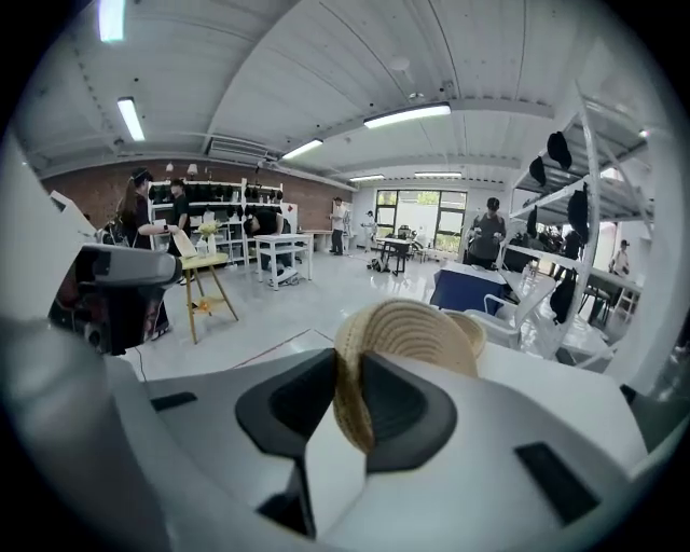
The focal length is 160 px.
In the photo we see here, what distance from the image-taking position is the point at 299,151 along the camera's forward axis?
2866mm

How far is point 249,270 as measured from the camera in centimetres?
322.1

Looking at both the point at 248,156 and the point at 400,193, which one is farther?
the point at 400,193

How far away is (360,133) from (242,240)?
3.56 m

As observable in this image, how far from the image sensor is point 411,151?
3.22 metres

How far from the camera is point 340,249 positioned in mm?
4973

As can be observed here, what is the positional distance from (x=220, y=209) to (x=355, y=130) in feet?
10.56

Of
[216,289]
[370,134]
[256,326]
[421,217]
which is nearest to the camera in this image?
[256,326]

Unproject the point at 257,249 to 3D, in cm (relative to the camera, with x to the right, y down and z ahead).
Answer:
(-156.0, -36.8, 248.4)

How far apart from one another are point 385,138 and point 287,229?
3175mm

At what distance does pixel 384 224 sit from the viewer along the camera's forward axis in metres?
5.89

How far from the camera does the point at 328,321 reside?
1731mm

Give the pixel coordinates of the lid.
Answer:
(415, 334)

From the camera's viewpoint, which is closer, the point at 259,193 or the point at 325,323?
the point at 325,323

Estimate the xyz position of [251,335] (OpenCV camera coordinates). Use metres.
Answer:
(-0.966, 0.629, 1.386)

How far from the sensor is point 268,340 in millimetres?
1367

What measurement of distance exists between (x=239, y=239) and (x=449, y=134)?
496.8 cm

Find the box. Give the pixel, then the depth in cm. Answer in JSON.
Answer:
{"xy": [470, 322], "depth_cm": 28.4}

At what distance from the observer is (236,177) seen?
3.18m
